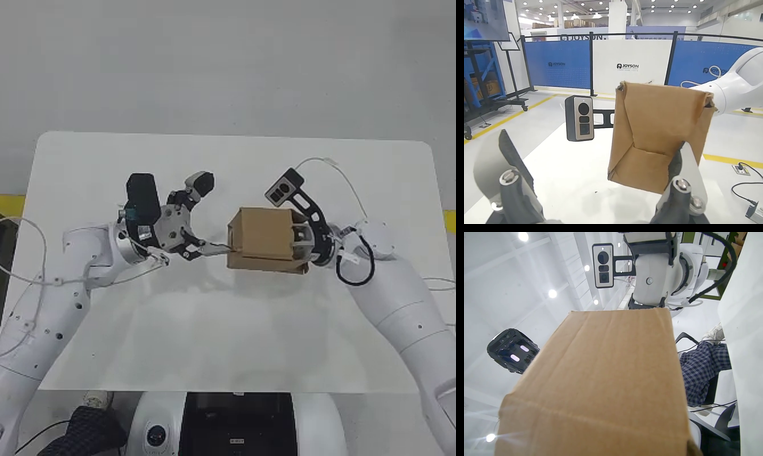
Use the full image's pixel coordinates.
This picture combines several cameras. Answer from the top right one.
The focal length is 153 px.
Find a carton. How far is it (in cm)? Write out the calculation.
Location: (660, 135)
Edges: (612, 134), (704, 144)
Size in the image = √((704 - 612)² + (144 - 134)²) = 93 px
Actual size ≈ 7.3 cm
Distance = focal length × actual size / size in the image = 153 × 7.3 / 93 = 12.0 cm
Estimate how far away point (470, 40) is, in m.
1.68
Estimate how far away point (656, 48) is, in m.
2.46
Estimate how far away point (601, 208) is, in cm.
35.3
